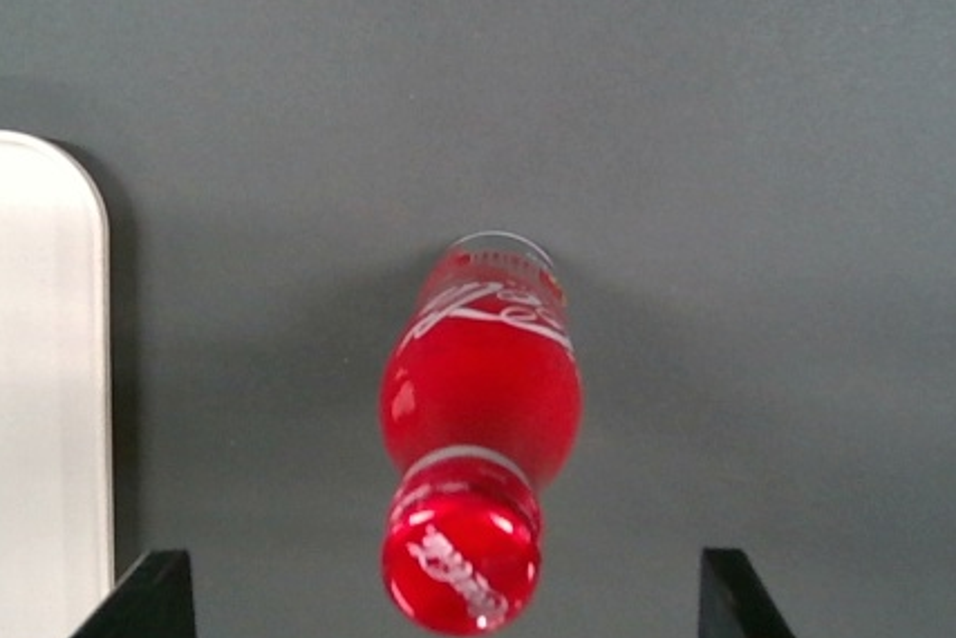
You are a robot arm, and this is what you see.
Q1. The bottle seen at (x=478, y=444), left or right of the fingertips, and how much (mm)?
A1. Roughly 7 mm to the right.

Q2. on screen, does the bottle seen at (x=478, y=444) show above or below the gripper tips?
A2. In the photo, the bottle seen at (x=478, y=444) is above the gripper tips.

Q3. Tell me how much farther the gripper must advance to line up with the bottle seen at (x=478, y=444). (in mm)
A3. 22 mm more.

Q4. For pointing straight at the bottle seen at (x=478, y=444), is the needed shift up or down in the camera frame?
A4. Up, toward the bottle seen at (x=478, y=444).

